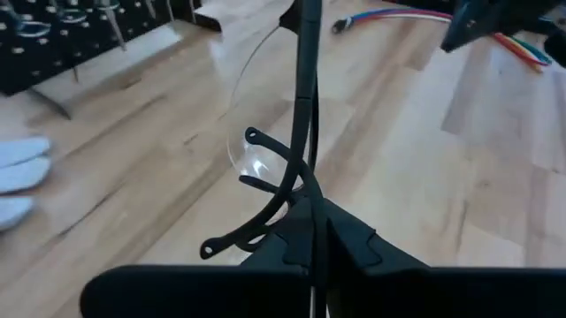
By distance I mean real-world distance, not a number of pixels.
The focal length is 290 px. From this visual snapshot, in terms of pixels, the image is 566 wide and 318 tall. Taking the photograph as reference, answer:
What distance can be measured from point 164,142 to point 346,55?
28.1 cm

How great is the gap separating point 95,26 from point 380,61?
14.61 inches

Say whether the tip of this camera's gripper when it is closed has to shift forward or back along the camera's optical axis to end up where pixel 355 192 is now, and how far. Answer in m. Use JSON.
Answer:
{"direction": "forward", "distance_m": 0.148}

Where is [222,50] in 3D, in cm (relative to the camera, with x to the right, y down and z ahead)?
(-9.4, -16.5, 42.4)

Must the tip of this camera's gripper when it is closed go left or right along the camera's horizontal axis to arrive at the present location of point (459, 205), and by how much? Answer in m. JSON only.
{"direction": "right", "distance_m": 0.142}

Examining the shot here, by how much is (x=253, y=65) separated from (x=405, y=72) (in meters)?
0.208

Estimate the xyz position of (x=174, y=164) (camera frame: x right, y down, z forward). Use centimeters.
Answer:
(-10.8, 0.3, 27.9)

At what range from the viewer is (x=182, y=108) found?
336mm

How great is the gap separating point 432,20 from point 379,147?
34.6 cm

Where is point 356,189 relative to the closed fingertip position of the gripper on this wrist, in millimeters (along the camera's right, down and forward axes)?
(55, 6, 151)

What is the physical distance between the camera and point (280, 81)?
0.372 meters

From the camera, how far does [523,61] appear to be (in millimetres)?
410

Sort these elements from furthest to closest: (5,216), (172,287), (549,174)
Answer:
(549,174), (5,216), (172,287)

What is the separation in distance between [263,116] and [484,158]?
233 millimetres

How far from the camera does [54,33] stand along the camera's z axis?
31.5 centimetres

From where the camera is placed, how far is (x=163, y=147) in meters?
0.293

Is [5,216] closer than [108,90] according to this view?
Yes

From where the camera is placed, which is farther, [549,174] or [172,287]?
[549,174]

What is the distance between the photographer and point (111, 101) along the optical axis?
344 mm

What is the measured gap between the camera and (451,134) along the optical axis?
0.308 meters

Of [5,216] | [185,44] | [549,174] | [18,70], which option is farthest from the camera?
[185,44]

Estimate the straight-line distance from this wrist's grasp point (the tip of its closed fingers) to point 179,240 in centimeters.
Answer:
15.6

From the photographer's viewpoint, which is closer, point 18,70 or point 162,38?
point 18,70

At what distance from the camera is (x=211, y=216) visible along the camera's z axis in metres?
0.241

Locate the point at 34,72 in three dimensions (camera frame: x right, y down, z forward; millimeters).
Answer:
(-286, -101, 322)

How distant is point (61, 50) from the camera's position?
1.083 ft

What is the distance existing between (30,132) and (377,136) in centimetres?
37.5
